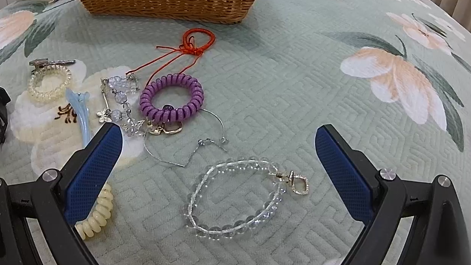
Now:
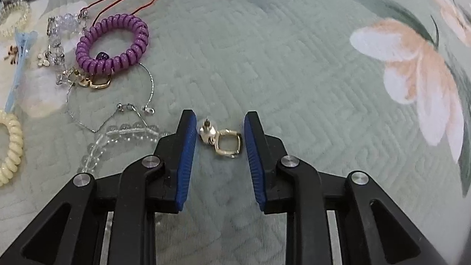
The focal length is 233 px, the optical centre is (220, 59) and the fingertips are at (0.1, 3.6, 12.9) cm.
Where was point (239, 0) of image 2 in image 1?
[254, 55]
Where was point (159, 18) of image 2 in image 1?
[201, 76]
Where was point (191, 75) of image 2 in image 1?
[245, 112]
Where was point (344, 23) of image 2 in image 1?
[332, 58]
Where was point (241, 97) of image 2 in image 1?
[284, 119]
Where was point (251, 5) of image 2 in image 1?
[264, 58]
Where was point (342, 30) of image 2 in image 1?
[332, 63]
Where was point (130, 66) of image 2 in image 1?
[196, 112]
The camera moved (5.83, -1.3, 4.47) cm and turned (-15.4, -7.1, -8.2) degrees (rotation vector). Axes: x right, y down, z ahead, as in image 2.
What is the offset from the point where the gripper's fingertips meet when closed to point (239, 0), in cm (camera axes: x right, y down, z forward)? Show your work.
In image 1: (254, 55)
Lens distortion: small
With the camera's turn undone = (254, 55) rotated by (15.4, 7.1, 8.2) degrees = (291, -3)
Parallax in x = 291 − 239 = 52 px
Pixels from centre = 291 − 220 = 71 px
Depth = (focal length × move right − pixels from centre × move ahead) / parallax = (233 × 5.83 − 71 × 4.47) / 52 = (1358.39 − 317.37) / 52 = 1041.02 / 52 = 20.0 cm
Right of the camera = (x − centre x) × depth / focal length = (239 − 220) × 20.0 / 233 = 1.6 cm
Down from the camera = (y − centre y) × depth / focal length = (0 − 59) × 20.0 / 233 = -5.1 cm
From the fingertips = (right, down, depth) − fingertips = (1.6, -5.1, 20.0) − (0.1, 3.6, 12.9) = (1.5, -8.7, 7.1) cm
Would closing now pinch that exact spot? no
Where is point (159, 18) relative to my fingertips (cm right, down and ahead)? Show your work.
In image 1: (201, 76)
Lens distortion: small
With the camera's turn undone = (201, 76) rotated by (15.4, 7.1, 8.2) degrees = (232, 12)
Parallax in x = 232 − 159 = 73 px
Pixels from centre = 232 − 220 = 12 px
Depth = (focal length × move right − pixels from centre × move ahead) / parallax = (233 × 5.83 − 12 × 4.47) / 73 = (1358.39 − 53.64) / 73 = 1304.75 / 73 = 17.9 cm
Right of the camera = (x − centre x) × depth / focal length = (159 − 220) × 17.9 / 233 = -4.7 cm
Down from the camera = (y − centre y) × depth / focal length = (18 − 59) × 17.9 / 233 = -3.1 cm
From the fingertips = (right, down, depth) − fingertips = (-4.7, -3.1, 17.9) − (0.1, 3.6, 12.9) = (-4.8, -6.7, 5.0) cm
Would closing now pinch that exact spot? no
